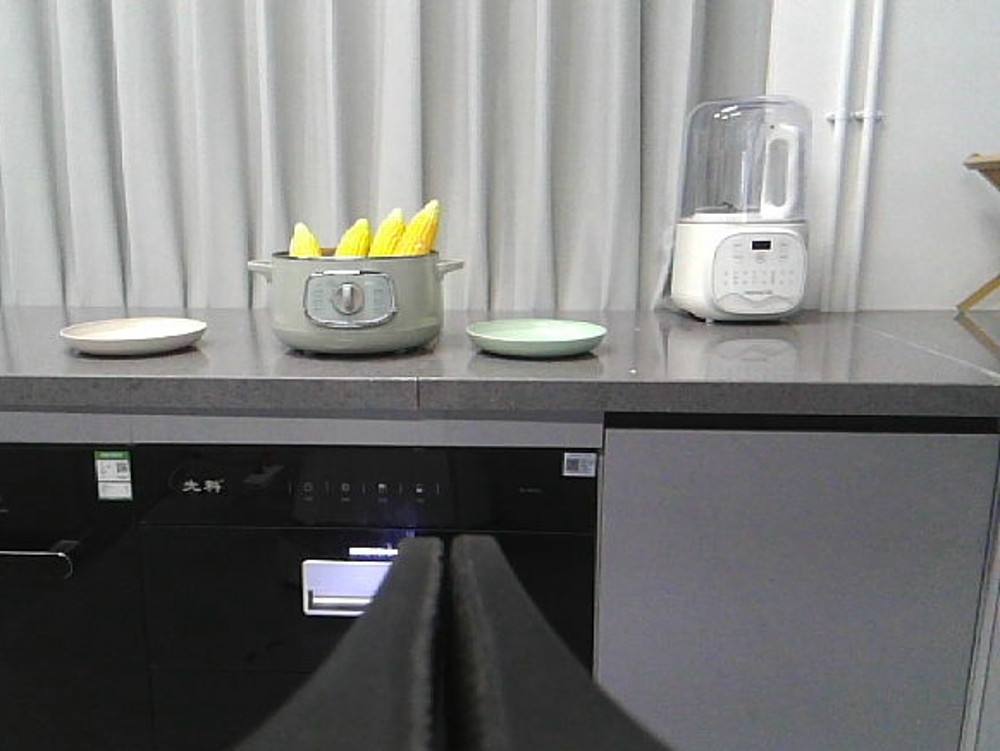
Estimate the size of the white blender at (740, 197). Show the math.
Actual size ≈ 37.0 cm
Endpoints: (738, 320), (743, 98)
Apparent size = √((743 - 738)² + (320 - 98)²) = 222 px
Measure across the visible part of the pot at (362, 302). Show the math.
Actual size ≈ 24.0 cm
Endpoints: (269, 302), (441, 302)
Apparent size = 441 - 269 = 172 px
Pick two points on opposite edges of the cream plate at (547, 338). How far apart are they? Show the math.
Actual size ≈ 17.8 cm
Endpoints: (470, 338), (601, 338)
Apparent size = 601 - 470 = 131 px
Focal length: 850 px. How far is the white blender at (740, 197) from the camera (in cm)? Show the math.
Depth = focal length × actual size / apparent size = 850 × 37.0 / 222 = 141.7 cm
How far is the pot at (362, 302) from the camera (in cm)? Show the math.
Depth = focal length × actual size / apparent size = 850 × 24.0 / 172 = 118.6 cm
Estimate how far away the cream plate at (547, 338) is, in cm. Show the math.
Depth = focal length × actual size / apparent size = 850 × 17.8 / 131 = 115.5 cm
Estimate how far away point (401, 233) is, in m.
1.302
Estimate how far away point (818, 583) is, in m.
1.080
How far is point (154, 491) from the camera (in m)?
1.112
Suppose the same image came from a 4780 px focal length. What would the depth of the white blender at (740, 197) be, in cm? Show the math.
Depth = focal length × actual size / apparent size = 4780 × 37.0 / 222 = 796.7 cm
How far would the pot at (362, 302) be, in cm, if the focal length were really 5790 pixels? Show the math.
Depth = focal length × actual size / apparent size = 5790 × 24.0 / 172 = 807.9 cm
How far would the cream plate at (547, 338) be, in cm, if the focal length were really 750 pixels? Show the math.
Depth = focal length × actual size / apparent size = 750 × 17.8 / 131 = 101.9 cm
